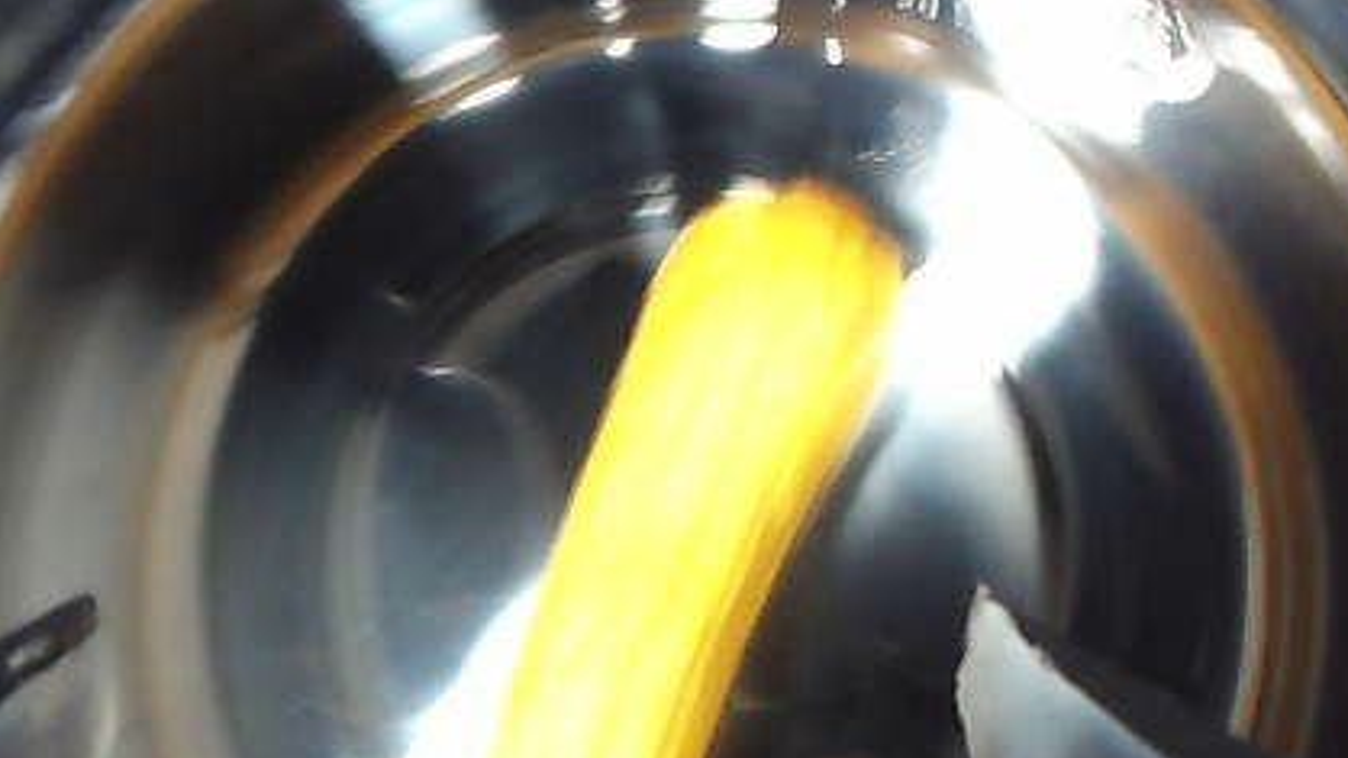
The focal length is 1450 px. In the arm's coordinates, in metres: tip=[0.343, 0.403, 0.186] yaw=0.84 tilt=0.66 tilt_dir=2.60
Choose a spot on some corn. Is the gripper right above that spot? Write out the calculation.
Corn: at (746, 382)
Where the gripper would land: (621, 686)
Gap right in the image ~ 0.020 m
Gap up in the image ~ 0.048 m
Image right, in the arm's axes = (cos(yaw), sin(yaw)) = (cos(0.84), sin(0.84)) = (0.667, 0.745)
Image up, in the arm's axes = (-sin(yaw), cos(yaw)) = (-0.745, 0.667)
Move = gap right * image right + gap up * image up = 0.020 * (0.667, 0.745) + 0.048 * (-0.745, 0.667) = (-0.022, 0.047) m
Goal = tip + move = (0.343, 0.403) + (-0.022, 0.047) = (0.321, 0.450) m
Length of the move = sqrt((-0.022)**2 + 0.047**2) = 0.052 m
Lined up (within 0.02 m)? 0.052 >= 0.02, so no
